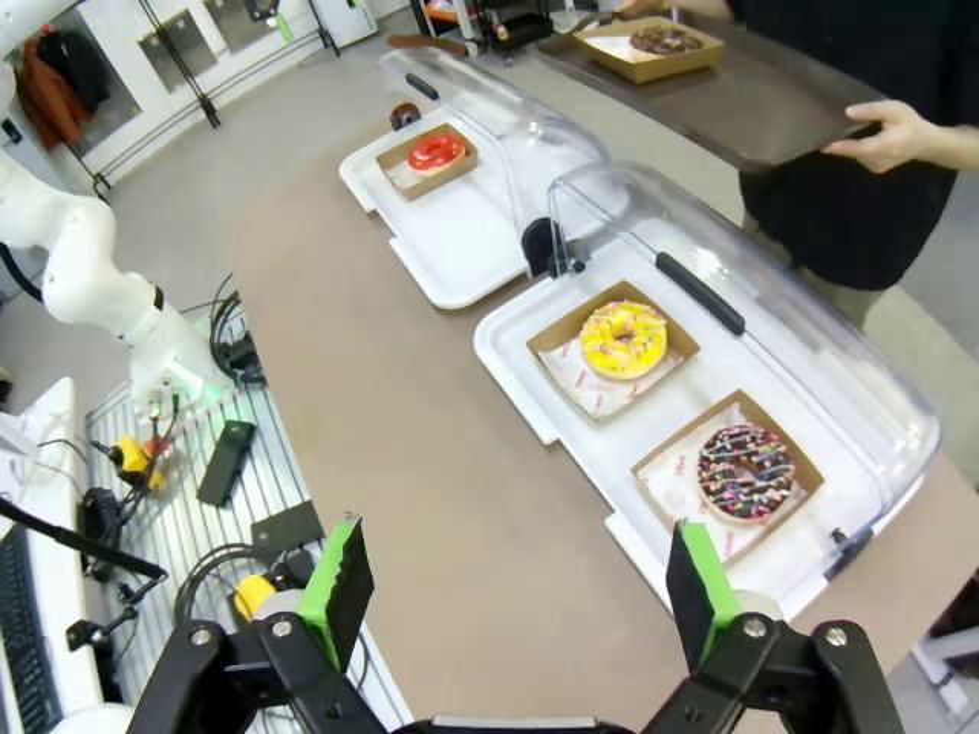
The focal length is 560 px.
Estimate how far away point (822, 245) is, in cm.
67.4
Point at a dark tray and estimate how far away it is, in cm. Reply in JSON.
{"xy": [770, 106], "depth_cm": 46.5}
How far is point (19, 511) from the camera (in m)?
0.449
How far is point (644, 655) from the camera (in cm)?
44.4
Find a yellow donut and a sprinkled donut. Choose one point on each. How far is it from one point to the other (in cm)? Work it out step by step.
Yellow donut: at (623, 337), depth ≈ 58.5 cm
Sprinkled donut: at (745, 470), depth ≈ 46.9 cm
Offset across the image ≈ 15.7 cm
Depth offset = 58.5 - 46.9 = 11.6 cm
Total distance = √(offset across the image² + depth offset²) = √(15.7² + 11.6²) = 19.5 cm
